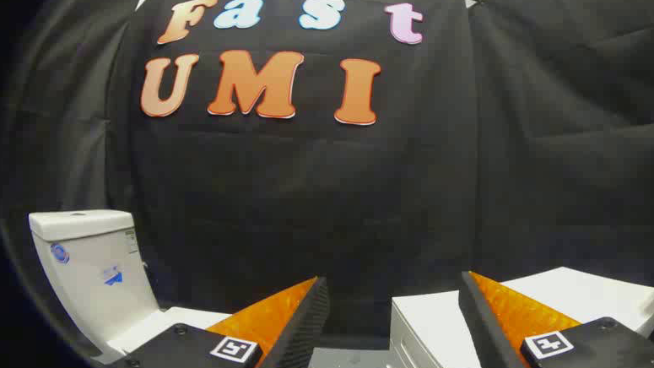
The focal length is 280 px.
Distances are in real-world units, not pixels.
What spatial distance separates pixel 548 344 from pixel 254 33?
4.988ft

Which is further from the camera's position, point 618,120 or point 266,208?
point 266,208

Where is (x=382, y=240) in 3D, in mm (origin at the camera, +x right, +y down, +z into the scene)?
(236, 290, 1178)

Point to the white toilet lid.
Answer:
(164, 322)

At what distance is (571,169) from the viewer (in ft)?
2.442

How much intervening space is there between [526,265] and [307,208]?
3.340 feet

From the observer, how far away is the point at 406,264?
117.3cm

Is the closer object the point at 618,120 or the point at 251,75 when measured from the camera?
the point at 618,120

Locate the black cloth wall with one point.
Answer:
[320,192]

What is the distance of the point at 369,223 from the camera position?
117.9 cm

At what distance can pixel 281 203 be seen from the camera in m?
1.172

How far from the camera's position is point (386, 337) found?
43.98 inches

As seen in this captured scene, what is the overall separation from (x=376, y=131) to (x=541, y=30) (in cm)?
100.2

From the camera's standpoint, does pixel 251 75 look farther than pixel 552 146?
Yes

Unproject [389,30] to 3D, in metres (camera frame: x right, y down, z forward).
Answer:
(0.277, -0.909, 1.200)

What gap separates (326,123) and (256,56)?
1.721ft

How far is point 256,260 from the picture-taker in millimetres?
1168

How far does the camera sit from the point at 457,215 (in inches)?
46.33

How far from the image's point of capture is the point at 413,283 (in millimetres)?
1168
